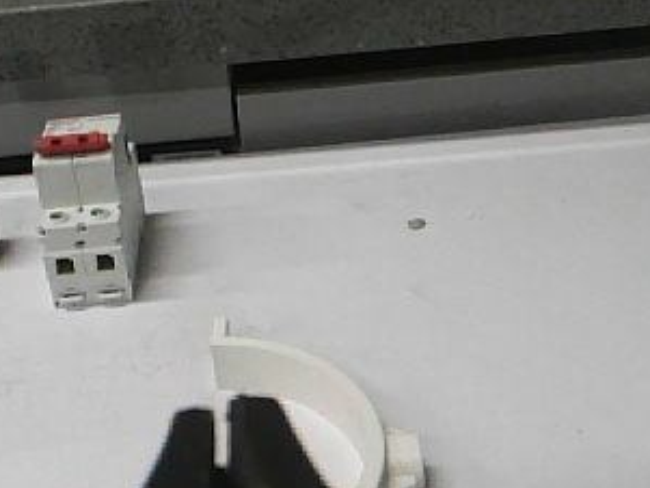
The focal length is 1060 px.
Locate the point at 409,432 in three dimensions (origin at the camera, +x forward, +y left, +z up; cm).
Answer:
(35.9, -2.7, -6.2)

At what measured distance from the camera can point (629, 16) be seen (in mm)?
543

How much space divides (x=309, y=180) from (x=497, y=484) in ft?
0.75

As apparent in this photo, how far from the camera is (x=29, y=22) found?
0.52m

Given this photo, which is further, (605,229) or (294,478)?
(605,229)

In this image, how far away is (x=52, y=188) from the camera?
0.45 m

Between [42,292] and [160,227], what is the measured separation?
0.07 metres

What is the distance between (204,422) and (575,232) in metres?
0.40

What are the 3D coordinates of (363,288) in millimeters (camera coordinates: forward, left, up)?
(464, -17, -19)

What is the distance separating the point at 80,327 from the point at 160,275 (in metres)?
0.05

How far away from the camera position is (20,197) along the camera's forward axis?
553 mm

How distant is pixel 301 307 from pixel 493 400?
95 mm

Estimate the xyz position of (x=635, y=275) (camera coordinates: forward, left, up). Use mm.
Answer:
(460, -128, -13)

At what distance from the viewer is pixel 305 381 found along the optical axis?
15.46 inches

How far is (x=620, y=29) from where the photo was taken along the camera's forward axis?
1.887ft

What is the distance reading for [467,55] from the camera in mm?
582

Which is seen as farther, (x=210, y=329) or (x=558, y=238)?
(x=558, y=238)

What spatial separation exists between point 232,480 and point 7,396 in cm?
33.7

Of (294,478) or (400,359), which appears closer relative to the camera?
(294,478)

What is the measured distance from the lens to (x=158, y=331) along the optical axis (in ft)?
1.46

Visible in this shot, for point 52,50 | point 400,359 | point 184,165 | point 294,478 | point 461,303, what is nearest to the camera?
point 294,478

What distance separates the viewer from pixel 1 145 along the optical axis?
57.1cm

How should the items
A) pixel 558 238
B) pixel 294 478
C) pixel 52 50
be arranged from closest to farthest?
pixel 294 478 → pixel 558 238 → pixel 52 50
